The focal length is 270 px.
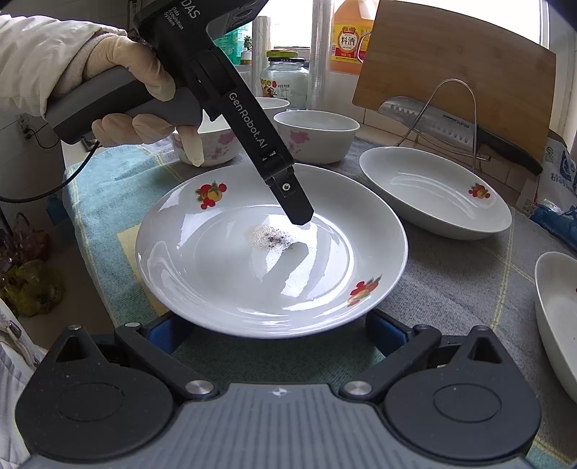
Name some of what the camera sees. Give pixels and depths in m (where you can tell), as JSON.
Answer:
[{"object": "wooden board", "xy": [454, 72], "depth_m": 0.300}, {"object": "glass jar", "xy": [285, 83]}, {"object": "speckled stain", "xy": [272, 239], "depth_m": 0.201}]

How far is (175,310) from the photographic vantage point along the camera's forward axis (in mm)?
106

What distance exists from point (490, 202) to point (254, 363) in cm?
30.3

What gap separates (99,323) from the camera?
1006 mm

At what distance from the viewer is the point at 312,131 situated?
27.3 cm

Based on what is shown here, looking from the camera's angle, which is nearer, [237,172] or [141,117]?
[141,117]

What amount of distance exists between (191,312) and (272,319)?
0.049 meters

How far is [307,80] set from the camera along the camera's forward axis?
1.686 ft

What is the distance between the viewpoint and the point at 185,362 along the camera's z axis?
130 millimetres

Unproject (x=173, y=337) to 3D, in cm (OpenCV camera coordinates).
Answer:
(-4.7, 4.1, 11.0)

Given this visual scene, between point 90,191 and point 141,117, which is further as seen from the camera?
point 90,191

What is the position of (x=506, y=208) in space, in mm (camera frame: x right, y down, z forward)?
(250, -42, 213)

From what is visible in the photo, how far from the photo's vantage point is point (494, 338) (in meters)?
0.066

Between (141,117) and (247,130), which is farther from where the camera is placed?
(141,117)

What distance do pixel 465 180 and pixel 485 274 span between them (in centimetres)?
15.6

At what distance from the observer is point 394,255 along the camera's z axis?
15.1cm

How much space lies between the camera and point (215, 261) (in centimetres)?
18.2

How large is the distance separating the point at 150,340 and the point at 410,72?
1.649 feet
